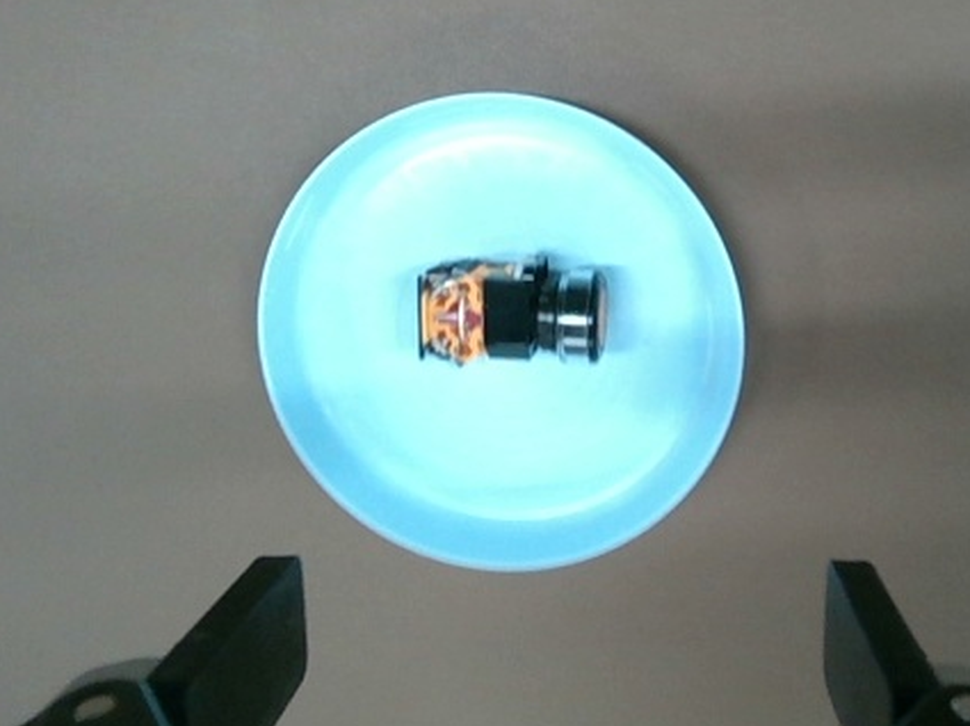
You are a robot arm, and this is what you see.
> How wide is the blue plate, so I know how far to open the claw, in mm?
184 millimetres.
